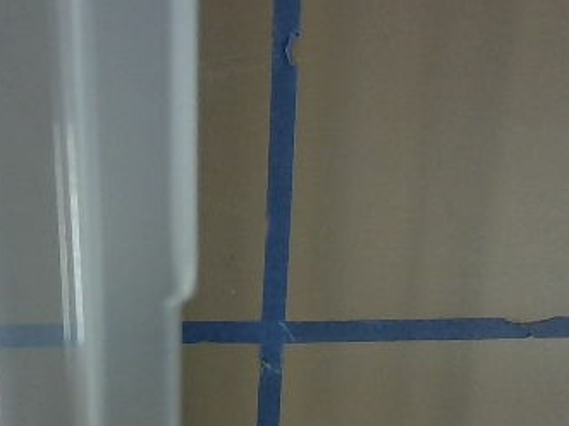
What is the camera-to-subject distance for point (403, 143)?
0.319 meters

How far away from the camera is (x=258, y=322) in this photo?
1.072ft

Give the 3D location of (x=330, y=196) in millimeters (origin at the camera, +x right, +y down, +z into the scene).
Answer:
(18, -6, 319)

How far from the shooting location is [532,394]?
1.173ft

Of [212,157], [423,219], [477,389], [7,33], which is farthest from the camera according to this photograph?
[477,389]

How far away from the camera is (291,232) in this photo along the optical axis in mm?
320

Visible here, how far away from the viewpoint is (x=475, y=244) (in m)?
0.335

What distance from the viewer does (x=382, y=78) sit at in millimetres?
311

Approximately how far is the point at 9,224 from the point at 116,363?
0.230 ft

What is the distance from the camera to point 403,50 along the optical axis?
1.016 ft

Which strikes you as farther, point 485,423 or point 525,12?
point 485,423

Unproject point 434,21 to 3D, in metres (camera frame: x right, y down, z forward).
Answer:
(0.057, -0.072, 0.309)

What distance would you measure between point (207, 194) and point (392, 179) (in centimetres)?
7.5

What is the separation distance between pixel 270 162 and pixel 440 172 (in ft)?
0.229

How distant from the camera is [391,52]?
1.014ft

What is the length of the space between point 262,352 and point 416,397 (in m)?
0.074

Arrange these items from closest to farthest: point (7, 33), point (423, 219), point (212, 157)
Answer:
point (7, 33) → point (212, 157) → point (423, 219)

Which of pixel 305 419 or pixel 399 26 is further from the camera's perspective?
pixel 305 419

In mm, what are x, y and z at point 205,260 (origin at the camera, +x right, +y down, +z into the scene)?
(-32, 19, 317)

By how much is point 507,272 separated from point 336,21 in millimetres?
129

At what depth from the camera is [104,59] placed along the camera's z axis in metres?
0.292

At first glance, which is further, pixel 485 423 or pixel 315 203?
pixel 485 423

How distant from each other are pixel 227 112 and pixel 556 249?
0.153 meters
